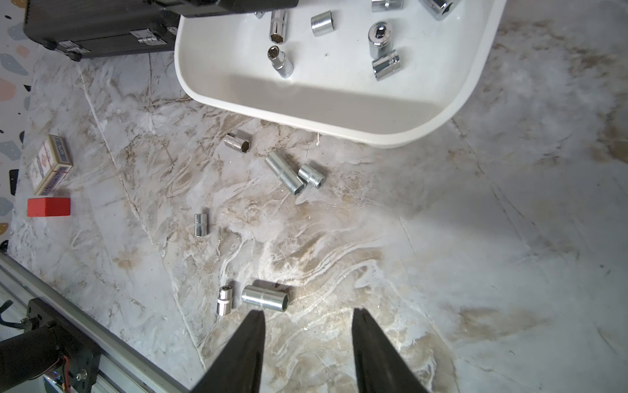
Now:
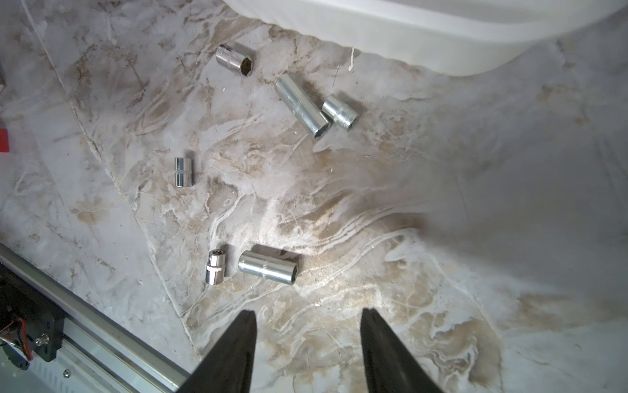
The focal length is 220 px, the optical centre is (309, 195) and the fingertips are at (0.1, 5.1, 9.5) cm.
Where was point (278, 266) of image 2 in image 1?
[273, 296]
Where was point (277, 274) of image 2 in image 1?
[271, 303]
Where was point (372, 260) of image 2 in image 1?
[345, 287]
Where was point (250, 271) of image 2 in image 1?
[251, 302]
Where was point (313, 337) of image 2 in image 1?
[304, 359]
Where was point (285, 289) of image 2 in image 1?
[280, 317]
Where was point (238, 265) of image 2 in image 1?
[242, 297]
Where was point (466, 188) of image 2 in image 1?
[408, 226]
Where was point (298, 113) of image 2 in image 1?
[281, 178]
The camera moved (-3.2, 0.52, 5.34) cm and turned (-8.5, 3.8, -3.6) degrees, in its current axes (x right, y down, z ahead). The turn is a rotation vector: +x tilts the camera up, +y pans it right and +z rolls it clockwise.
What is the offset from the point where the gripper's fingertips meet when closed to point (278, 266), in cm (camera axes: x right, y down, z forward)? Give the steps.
In image 1: (273, 296)
Lens distortion: small
Without the rotation = (273, 296) rotated by (8.5, -3.8, 3.6) degrees = (255, 257)
Disparity in x = 255 - 278 = -23 px
Pixels from centre = 255 - 309 = -54 px
Depth = (focal length * move right - pixels from centre * move ahead) / disparity = (220 * (-3.2) - (-54) * 5.34) / (-23) = (-704 - (-288.36)) / (-23) = -415.64 / (-23) = 18.1 cm
Right of the camera: about -2.5 cm
Down from the camera: about 5.4 cm
Offset = (right, down, depth) - fingertips = (-2.5, 5.4, 18.1) - (0.1, 5.1, 9.5) = (-2.6, 0.3, 8.6) cm
Between the fingers? no
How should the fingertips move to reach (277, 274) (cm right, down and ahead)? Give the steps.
In image 1: (271, 303)
Lens distortion: small
Without the rotation = (271, 303) rotated by (8.5, -3.8, 3.6) degrees = (253, 263)
Disparity in x = 253 - 277 = -24 px
Pixels from centre = 253 - 309 = -56 px
Depth = (focal length * move right - pixels from centre * move ahead) / disparity = (220 * (-3.2) - (-56) * 5.34) / (-24) = (-704 - (-299.04)) / (-24) = -404.96 / (-24) = 16.9 cm
Right of the camera: about -2.5 cm
Down from the camera: about 5.6 cm
Offset = (right, down, depth) - fingertips = (-2.5, 5.6, 16.9) - (0.1, 5.1, 9.5) = (-2.6, 0.5, 7.4) cm
Between the fingers? no
